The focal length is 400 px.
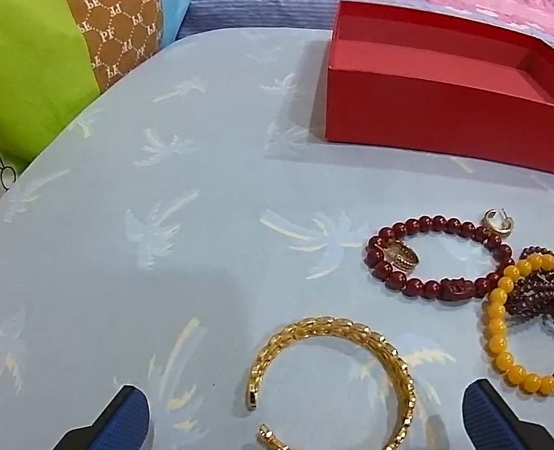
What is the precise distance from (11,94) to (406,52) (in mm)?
382

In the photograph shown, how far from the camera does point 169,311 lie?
6.16 inches

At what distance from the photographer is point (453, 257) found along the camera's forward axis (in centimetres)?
17.4

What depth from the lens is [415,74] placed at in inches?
13.40

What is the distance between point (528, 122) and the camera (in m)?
0.207

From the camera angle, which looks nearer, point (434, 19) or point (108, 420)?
point (108, 420)

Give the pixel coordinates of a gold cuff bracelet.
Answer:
[332, 400]

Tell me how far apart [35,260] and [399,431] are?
18.8cm

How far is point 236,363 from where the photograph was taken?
139 millimetres

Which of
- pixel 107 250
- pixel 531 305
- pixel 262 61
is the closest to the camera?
pixel 531 305

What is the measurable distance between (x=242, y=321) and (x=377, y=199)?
0.326ft

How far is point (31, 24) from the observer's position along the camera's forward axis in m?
0.247

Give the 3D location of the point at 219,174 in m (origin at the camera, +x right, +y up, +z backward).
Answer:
(-0.033, 0.029, -0.224)

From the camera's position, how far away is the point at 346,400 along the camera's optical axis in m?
0.126

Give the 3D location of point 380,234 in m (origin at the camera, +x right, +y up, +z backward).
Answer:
(0.048, -0.004, -0.180)

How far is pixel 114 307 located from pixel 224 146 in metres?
0.127

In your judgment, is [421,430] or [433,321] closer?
[421,430]

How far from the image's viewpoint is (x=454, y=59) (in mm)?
383
